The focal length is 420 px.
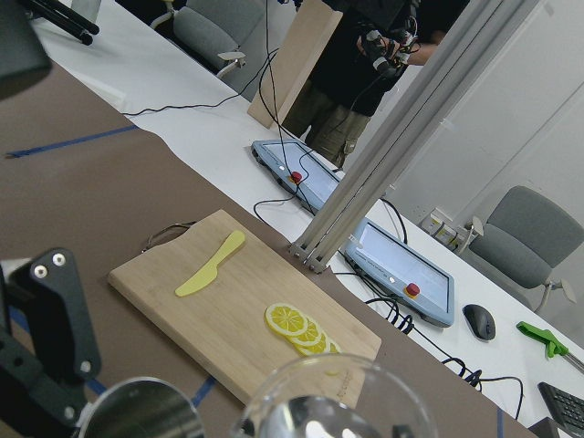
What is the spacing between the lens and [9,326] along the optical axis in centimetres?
16.3

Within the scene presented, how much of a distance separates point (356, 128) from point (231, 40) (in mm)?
1066

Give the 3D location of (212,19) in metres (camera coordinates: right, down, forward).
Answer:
(-0.452, -1.108, 2.359)

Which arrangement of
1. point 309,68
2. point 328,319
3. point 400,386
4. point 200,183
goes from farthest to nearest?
point 309,68
point 200,183
point 328,319
point 400,386

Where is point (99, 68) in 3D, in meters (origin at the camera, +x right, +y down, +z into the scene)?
(-0.499, -0.385, 1.090)

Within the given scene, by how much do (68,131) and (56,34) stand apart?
620 millimetres

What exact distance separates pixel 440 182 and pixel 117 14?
1.890 metres

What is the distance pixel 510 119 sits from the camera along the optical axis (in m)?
2.254

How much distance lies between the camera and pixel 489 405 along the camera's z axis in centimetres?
69.1

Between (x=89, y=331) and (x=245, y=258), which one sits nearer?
(x=89, y=331)

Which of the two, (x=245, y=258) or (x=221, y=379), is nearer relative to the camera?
(x=221, y=379)

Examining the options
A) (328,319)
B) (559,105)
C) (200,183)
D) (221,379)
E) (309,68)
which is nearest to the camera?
(221,379)

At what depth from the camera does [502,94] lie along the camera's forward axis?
2.226 meters

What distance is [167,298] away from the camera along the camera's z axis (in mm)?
502

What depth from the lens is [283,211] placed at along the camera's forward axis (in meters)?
1.020

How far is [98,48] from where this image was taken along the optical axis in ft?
3.827

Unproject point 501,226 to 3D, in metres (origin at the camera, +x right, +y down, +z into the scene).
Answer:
(1.096, 0.048, 2.217)

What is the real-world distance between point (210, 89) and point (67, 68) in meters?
0.439

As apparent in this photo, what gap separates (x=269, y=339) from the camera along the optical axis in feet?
1.754

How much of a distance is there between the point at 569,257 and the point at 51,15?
2.654 meters

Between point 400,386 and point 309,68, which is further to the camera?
point 309,68

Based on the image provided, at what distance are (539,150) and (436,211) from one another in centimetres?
63.6

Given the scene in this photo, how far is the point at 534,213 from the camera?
7.011ft
